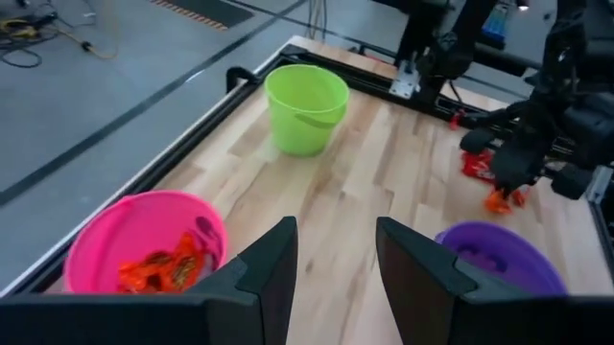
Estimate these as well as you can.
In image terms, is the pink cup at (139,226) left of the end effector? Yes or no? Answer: Yes
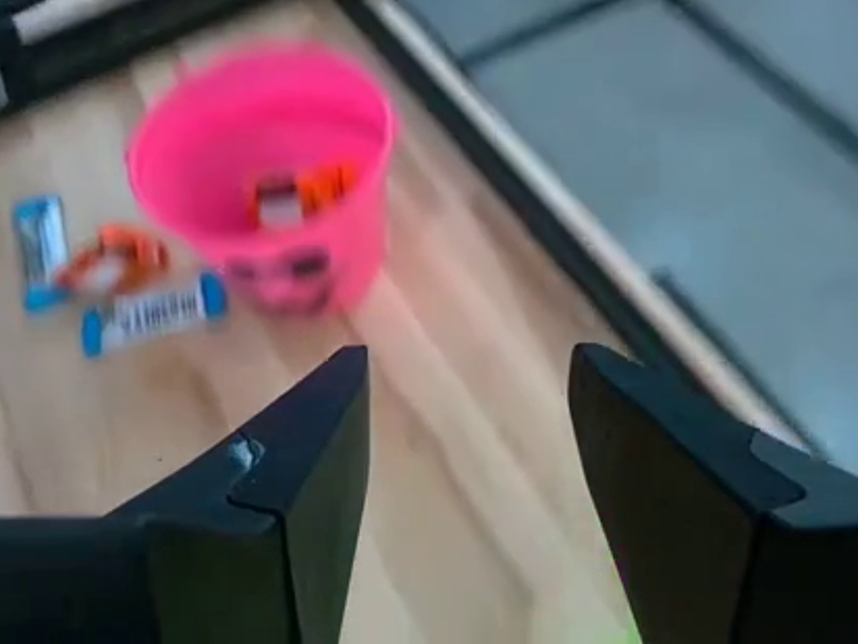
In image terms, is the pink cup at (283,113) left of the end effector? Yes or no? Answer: Yes
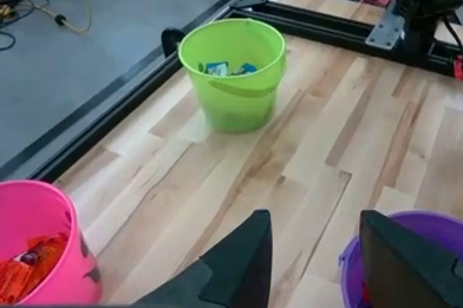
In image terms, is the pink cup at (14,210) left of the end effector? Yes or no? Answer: Yes
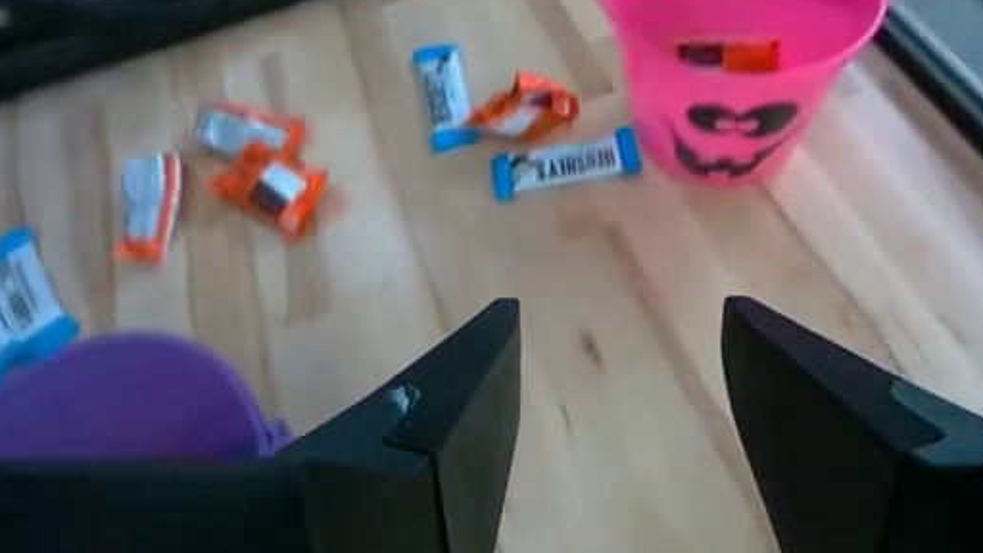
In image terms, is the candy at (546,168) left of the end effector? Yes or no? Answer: Yes
